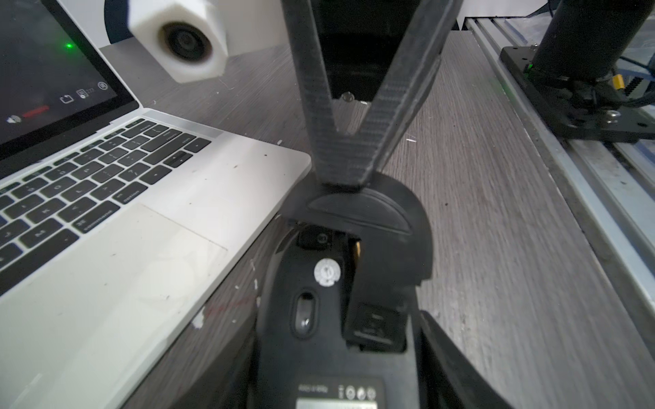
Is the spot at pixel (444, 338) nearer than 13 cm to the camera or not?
Yes
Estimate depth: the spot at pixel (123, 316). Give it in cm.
10.4 cm
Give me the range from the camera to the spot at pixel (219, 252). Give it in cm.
12.4 cm
